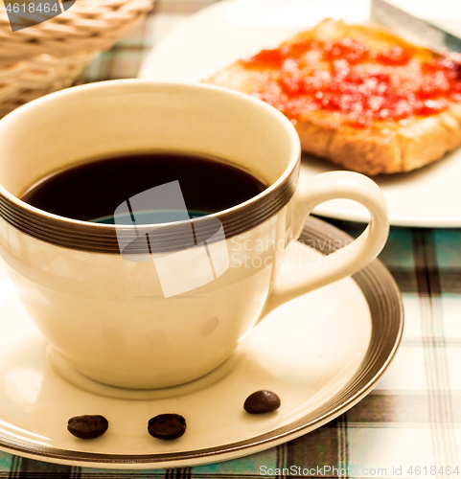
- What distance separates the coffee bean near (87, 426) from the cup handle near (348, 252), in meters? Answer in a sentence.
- A straight line from the coffee bean near (87, 426) to the cup handle near (348, 252) would be 0.086 m long.
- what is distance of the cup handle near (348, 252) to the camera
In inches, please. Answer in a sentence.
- The z-distance from the camera to the cup handle near (348, 252) is 10.0 in.
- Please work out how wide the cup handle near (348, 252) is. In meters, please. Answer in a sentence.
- The cup handle near (348, 252) is approximately 0.026 m in width.
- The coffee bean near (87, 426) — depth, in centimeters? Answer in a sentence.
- The camera sees the coffee bean near (87, 426) at a depth of 23.0 cm.
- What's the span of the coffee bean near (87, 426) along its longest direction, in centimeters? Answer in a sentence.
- The estimate for the length of the coffee bean near (87, 426) is 1.1 cm.
